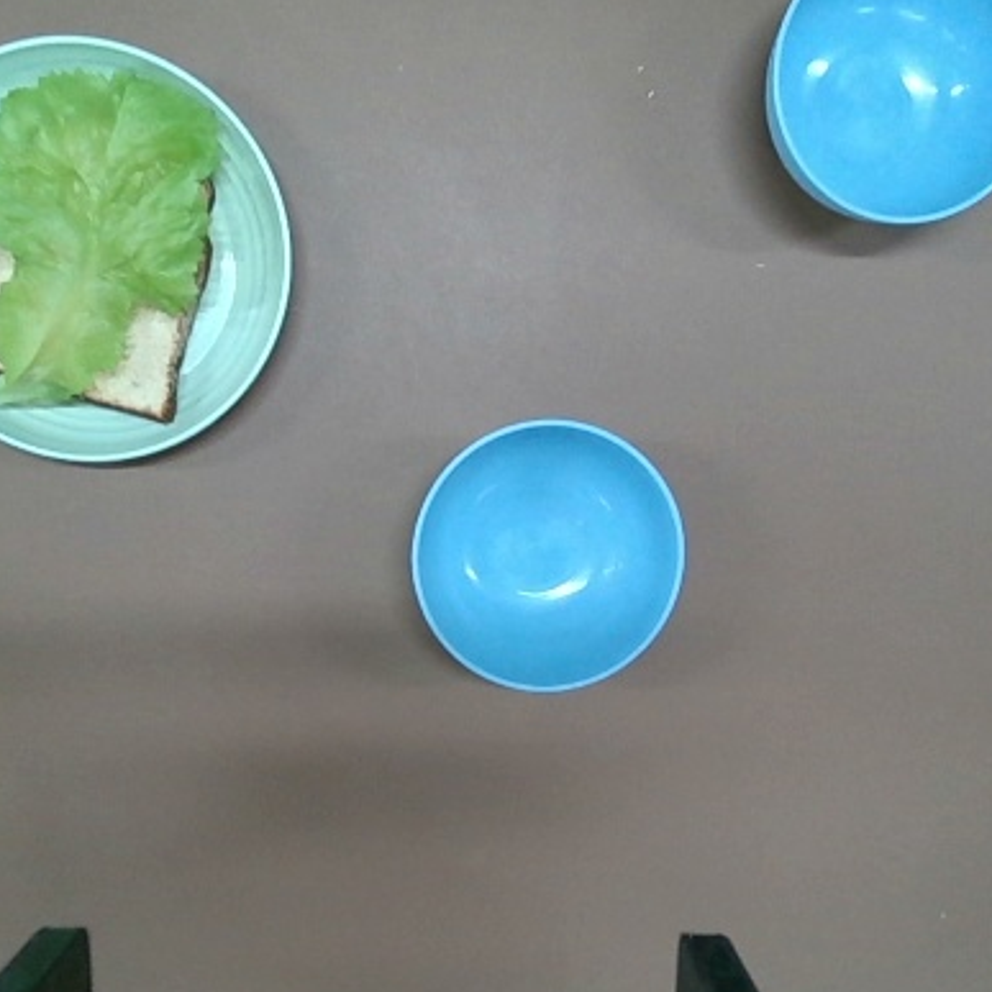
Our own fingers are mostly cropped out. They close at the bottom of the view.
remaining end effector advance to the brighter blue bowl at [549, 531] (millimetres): 368
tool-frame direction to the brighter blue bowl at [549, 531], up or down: up
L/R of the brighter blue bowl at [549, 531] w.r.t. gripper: right
